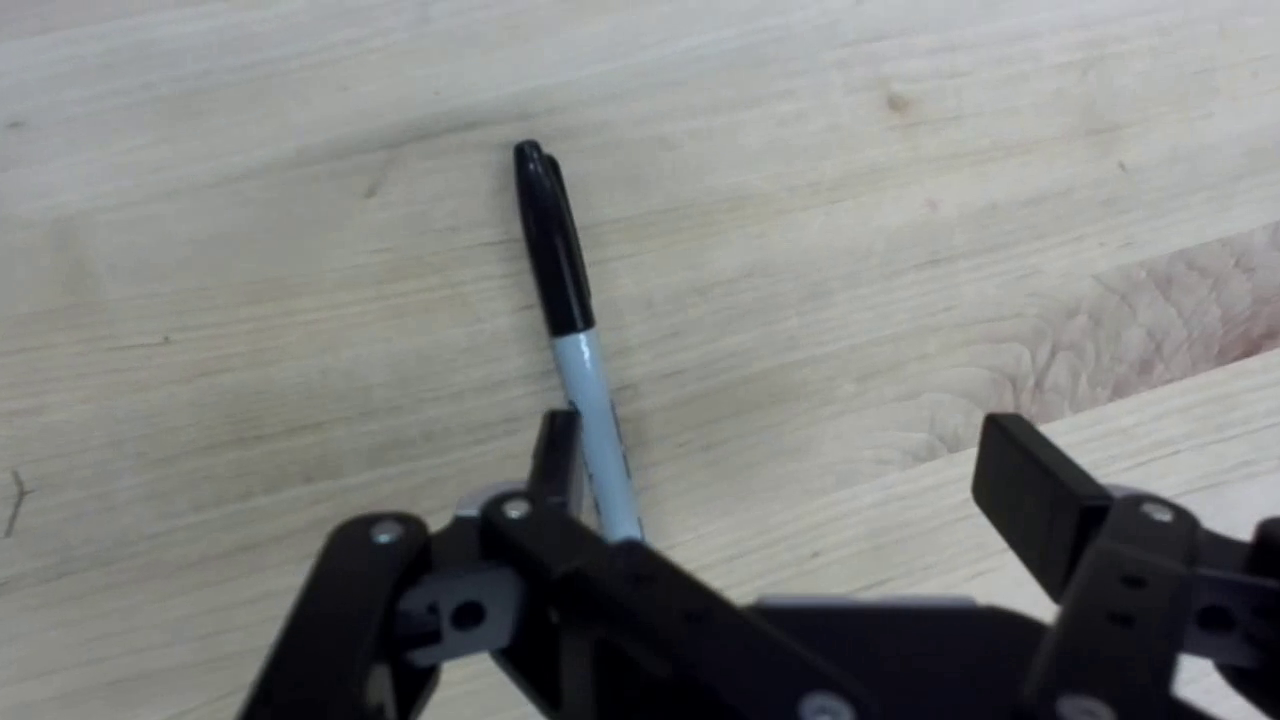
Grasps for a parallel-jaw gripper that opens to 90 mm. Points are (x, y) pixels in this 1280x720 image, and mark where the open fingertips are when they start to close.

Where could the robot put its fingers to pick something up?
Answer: [[504, 331], [632, 302]]

